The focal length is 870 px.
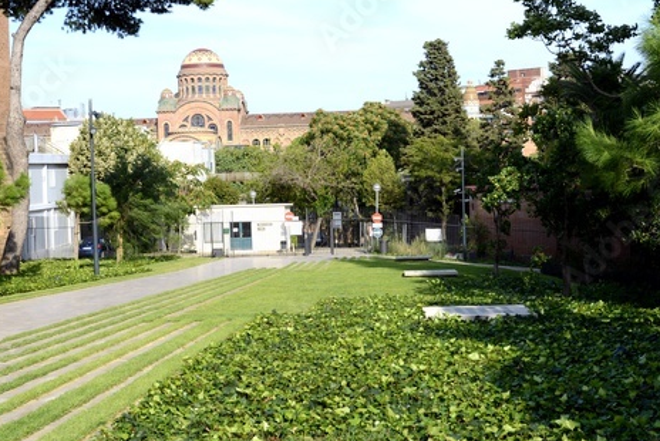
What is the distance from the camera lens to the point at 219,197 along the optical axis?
226 ft

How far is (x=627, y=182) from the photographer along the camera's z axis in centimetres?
1043

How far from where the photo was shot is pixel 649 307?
55.7 feet

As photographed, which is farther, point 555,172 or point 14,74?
point 14,74

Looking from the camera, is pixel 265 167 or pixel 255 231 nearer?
pixel 255 231

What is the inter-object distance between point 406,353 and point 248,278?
61.6 ft

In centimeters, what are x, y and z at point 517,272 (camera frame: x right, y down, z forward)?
(584, 161, 2744)

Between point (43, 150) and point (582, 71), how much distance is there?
48.4 meters

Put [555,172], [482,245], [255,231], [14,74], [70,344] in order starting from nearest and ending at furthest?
[70,344] < [555,172] < [14,74] < [482,245] < [255,231]

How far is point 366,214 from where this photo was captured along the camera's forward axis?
203 ft

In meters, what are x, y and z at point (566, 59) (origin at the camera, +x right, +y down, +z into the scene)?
(5.13, -3.52, 18.91)

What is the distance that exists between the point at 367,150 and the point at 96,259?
108 feet

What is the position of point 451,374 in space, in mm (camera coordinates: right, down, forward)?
(1361, 1729, 9861)

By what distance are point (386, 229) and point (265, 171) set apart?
2013 cm

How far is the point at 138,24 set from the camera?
32.6 meters

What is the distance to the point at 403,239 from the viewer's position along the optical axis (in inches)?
1936

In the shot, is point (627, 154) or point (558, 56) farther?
point (558, 56)

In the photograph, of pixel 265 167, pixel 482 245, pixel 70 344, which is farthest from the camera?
pixel 265 167

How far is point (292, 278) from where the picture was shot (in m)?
28.9

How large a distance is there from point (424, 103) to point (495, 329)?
50.1 m

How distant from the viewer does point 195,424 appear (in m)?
8.09

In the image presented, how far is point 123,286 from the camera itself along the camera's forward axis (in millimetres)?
26334

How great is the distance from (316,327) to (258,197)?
173ft
